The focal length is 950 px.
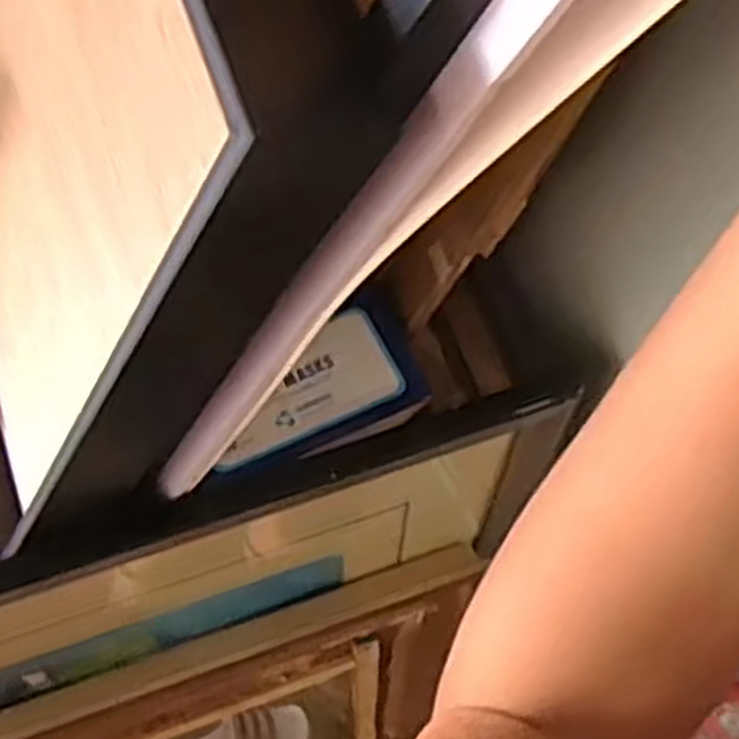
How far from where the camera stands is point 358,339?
27.50 inches

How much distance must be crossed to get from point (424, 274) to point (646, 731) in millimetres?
428

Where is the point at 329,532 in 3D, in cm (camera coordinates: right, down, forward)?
(-3.6, 14.5, 83.4)

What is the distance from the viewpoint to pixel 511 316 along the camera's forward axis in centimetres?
79.9

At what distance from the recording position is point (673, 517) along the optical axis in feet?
0.894

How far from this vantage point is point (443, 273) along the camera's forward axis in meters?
0.658

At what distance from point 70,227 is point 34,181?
0.064 m

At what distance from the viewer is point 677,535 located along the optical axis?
0.895 ft

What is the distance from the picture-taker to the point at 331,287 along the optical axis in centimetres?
42.2

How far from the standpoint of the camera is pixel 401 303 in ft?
2.320

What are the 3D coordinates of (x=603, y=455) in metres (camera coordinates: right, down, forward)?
(0.066, 0.025, 0.281)

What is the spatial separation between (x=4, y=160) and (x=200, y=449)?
24.1 cm

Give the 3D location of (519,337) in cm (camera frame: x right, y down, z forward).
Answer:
(11.7, -2.2, 79.3)

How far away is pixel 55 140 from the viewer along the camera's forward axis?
546mm

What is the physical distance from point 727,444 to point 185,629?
2.072 feet

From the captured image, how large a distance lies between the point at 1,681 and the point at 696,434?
2.190 ft

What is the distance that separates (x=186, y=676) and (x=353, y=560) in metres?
0.192

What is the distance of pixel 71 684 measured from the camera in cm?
79.7
